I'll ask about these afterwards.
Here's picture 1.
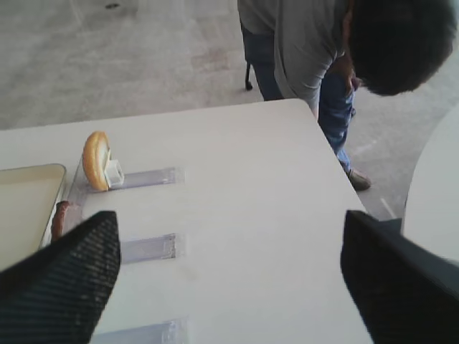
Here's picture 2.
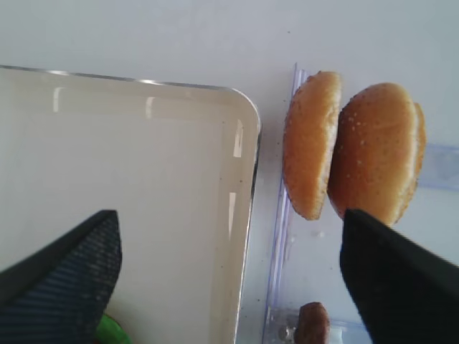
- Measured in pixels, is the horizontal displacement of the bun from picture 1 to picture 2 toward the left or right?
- right
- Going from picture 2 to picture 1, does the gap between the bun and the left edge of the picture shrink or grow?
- shrink
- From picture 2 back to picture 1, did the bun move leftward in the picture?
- yes
